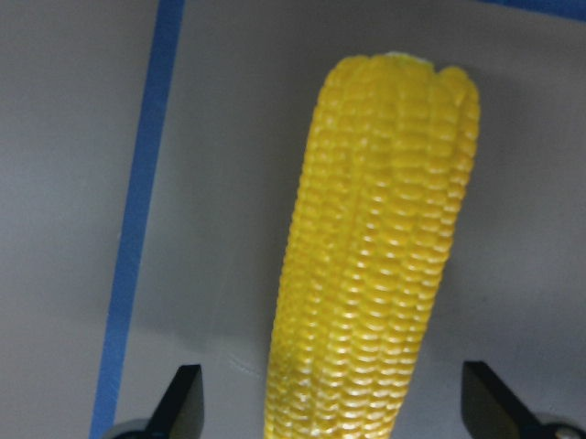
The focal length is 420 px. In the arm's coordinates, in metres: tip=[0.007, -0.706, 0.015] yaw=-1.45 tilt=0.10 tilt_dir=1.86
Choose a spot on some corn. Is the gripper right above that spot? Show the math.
Corn: pixel (389, 160)
Where the gripper would land: (328, 372)
Gap right in the picture ≈ 0.017 m
Gap up in the picture ≈ 0.080 m
Picture right, in the arm's axes = (cos(yaw), sin(yaw)) = (cos(-1.45), sin(-1.45)) = (0.121, -0.993)
Picture up, in the arm's axes = (-sin(yaw), cos(yaw)) = (0.993, 0.121)
Move = gap right × picture right + gap up × picture up = 0.017 × (0.121, -0.993) + 0.080 × (0.993, 0.121) = (0.081, -0.007) m
New position = tip + move = (0.007, -0.706) + (0.081, -0.007) = (0.088, -0.713) m
Length of the move = √(0.081² + (-0.007)²) = 0.081 m
Lined up (within 0.02 m)? 0.081 ≥ 0.02, so no
